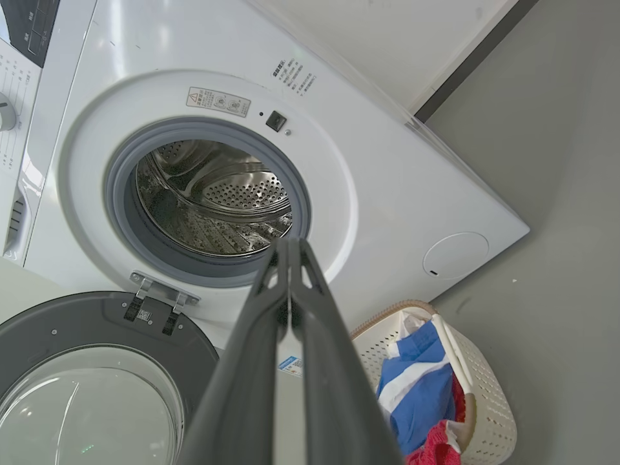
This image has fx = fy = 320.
point (154, 248) vs point (189, 29) depth delta (m)	0.24
point (419, 323) distance to camera (m)	0.55
distance point (345, 161) to point (608, 259) (m)	0.40
viewer distance to point (608, 259) (m)	0.48
point (522, 90) range from camera (m)	0.76
